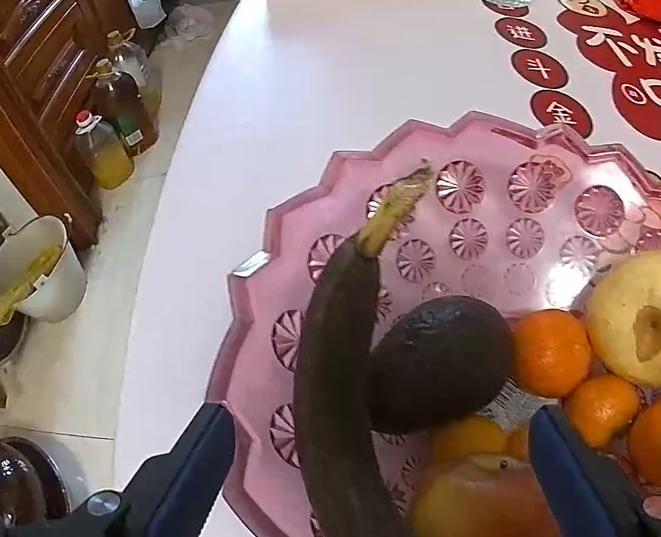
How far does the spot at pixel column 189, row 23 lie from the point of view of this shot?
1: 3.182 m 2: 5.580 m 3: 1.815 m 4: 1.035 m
3

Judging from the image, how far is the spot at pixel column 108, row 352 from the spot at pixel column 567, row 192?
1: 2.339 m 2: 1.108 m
2

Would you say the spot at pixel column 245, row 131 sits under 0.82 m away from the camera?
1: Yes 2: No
1

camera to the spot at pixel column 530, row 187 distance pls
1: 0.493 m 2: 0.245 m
2

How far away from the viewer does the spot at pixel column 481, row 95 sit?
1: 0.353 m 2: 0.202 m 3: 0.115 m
1

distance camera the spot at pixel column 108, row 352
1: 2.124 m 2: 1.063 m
2

